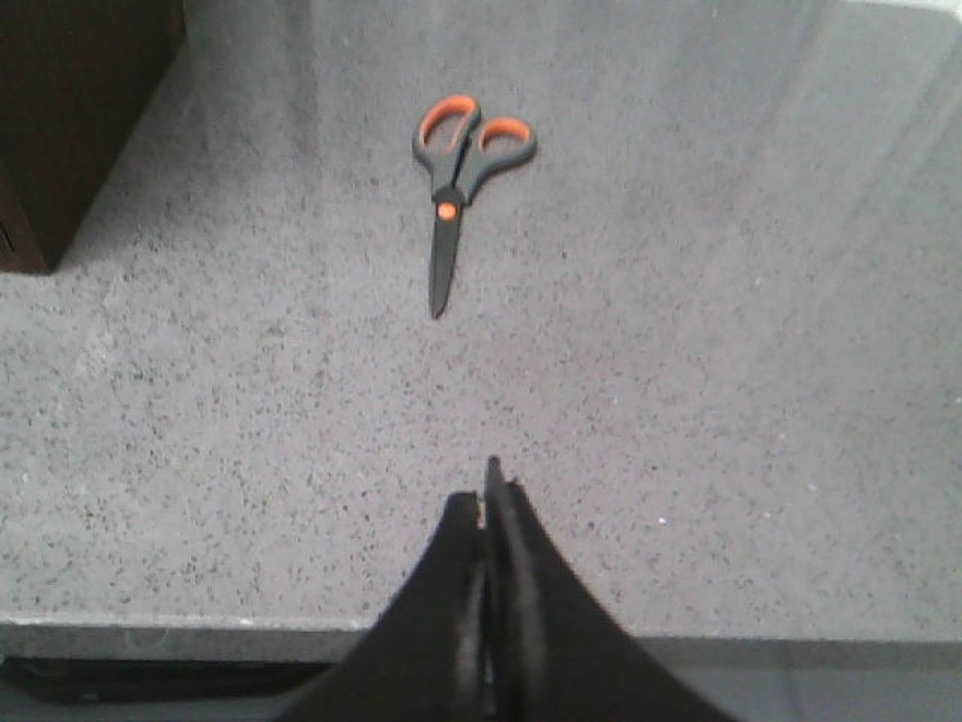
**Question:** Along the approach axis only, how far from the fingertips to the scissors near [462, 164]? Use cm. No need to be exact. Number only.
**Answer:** 38

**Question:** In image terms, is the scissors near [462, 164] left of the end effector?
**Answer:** Yes

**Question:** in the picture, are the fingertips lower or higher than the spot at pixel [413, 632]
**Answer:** Higher

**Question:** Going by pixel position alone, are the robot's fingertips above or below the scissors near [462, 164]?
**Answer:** Below

